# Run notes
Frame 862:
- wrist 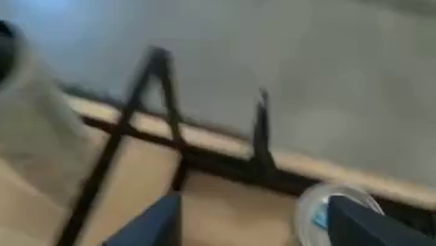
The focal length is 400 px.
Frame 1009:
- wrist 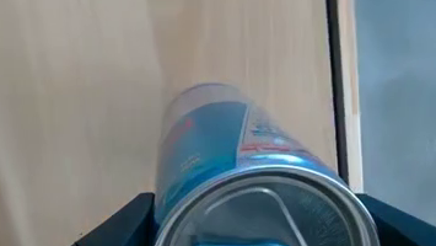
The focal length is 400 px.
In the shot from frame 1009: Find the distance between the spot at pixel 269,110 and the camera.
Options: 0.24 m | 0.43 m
0.24 m

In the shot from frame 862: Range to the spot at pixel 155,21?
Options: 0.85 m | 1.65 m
1.65 m

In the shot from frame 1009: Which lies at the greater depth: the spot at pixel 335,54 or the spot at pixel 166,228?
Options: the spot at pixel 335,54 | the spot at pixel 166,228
the spot at pixel 335,54

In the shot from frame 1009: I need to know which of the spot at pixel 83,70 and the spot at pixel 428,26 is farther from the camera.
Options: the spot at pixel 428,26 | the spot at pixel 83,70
the spot at pixel 428,26

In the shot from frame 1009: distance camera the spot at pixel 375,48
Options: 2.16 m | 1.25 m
1.25 m

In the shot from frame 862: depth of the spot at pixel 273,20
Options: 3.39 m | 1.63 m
1.63 m

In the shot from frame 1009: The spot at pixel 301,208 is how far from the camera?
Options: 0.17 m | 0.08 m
0.08 m

